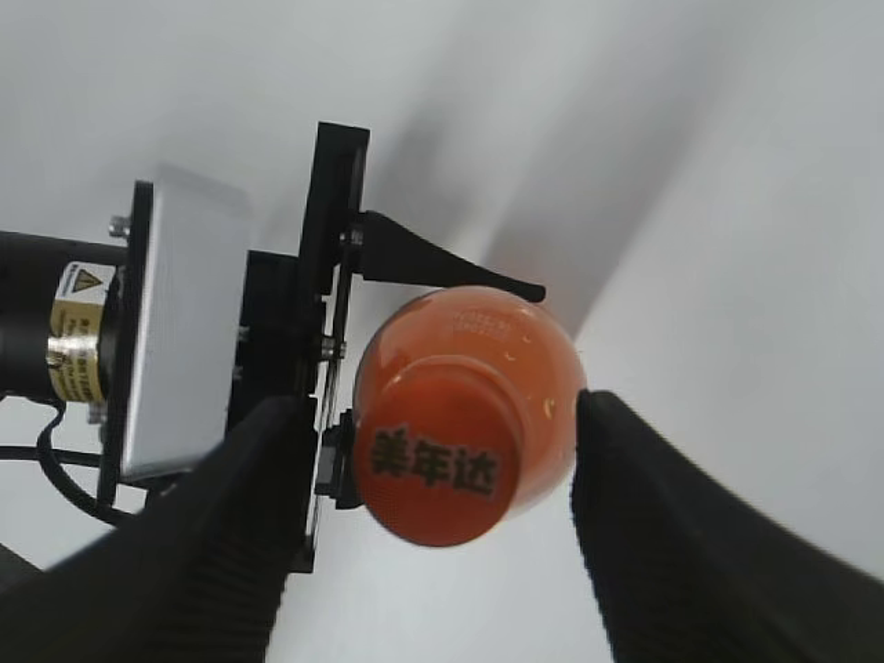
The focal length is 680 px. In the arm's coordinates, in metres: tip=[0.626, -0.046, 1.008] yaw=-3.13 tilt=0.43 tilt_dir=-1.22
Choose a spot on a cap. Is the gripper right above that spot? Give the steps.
Cap: pixel (439, 467)
Spot straight below the gripper: (438, 448)
Error right in the image ≈ 0.001 m
Error up in the image ≈ -0.002 m
Image right, in the arm's axes = (cos(yaw), sin(yaw)) = (cos(-3.13), sin(-3.13)) = (-1.000, -0.012)
Image up, in the arm's axes = (-sin(yaw), cos(yaw)) = (0.012, -1.000)
Move = error right × image right + error up × image up = 0.001 × (-1.000, -0.012) + (-0.002) × (0.012, -1.000) = (-0.001, 0.002) m
New position = tip + move = (0.626, -0.046) + (-0.001, 0.002) = (0.625, -0.044) m
Length of the move = √((-0.001)² + 0.002²) = 0.002 m
Lined up (within 0.02 m)? 0.002 < 0.02, so yes
